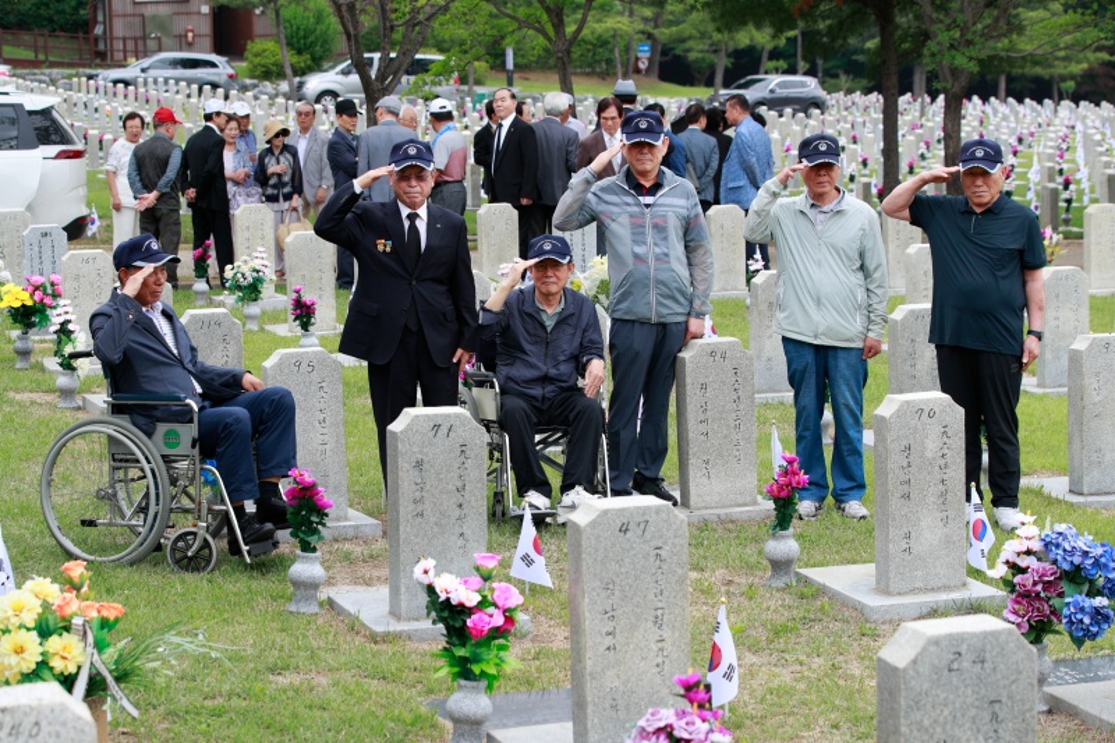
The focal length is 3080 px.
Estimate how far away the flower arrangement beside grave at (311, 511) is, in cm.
1391.6
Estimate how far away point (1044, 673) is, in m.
11.95
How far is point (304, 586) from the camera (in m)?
13.81
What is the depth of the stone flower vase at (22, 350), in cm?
2519.1
